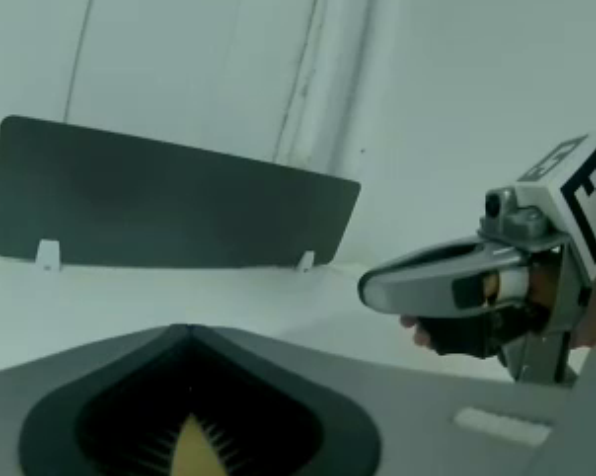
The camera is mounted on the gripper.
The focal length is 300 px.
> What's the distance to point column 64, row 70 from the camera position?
~13.7 inches
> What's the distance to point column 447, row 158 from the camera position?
~34.7 inches
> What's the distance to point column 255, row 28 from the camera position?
~22.6 inches
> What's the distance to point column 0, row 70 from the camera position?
~10.6 inches
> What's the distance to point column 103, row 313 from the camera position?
~15.0 inches
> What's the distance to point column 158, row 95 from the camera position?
~19.5 inches
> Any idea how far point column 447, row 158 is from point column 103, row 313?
~37.0 inches
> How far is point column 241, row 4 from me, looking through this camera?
~20.7 inches
